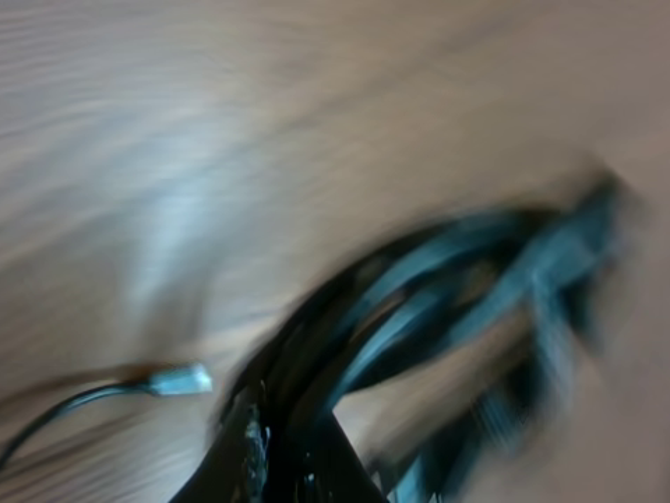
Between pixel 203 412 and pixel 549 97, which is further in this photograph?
pixel 549 97

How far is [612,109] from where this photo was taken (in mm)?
379

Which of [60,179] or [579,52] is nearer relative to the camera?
[60,179]

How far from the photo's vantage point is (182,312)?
226 millimetres

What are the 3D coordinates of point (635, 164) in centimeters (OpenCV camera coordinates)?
(24.3, -7.1, 38.9)

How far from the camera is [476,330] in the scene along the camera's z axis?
306mm

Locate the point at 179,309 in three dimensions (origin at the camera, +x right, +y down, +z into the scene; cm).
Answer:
(-8.0, 3.0, 22.5)

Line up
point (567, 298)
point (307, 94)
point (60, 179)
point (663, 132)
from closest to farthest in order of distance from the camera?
1. point (60, 179)
2. point (307, 94)
3. point (567, 298)
4. point (663, 132)

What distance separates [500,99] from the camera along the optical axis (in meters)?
0.326

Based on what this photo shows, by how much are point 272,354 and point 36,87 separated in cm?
17.6

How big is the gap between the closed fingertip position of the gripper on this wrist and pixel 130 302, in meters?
0.151

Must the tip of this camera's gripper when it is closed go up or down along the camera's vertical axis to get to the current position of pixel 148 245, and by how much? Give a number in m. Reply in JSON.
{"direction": "up", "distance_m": 0.037}

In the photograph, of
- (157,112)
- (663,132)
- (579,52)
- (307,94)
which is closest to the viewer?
(157,112)

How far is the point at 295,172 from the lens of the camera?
0.256m

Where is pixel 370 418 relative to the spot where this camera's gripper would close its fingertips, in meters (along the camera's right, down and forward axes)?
(0.030, 0.065, 0.177)

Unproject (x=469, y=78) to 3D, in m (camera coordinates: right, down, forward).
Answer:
(0.090, -0.116, 0.315)

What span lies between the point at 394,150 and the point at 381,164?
0.043ft

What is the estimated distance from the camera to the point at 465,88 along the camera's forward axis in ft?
1.027

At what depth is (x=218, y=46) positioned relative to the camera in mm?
239

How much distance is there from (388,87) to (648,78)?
0.842 feet

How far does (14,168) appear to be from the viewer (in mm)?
194

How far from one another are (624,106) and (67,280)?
1.387 ft

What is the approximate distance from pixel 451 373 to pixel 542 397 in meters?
0.083

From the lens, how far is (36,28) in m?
0.200

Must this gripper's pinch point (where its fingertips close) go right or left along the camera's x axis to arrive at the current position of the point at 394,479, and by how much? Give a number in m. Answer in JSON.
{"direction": "right", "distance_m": 0.045}

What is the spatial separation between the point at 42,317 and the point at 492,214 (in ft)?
0.904

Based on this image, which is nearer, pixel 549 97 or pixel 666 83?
pixel 549 97
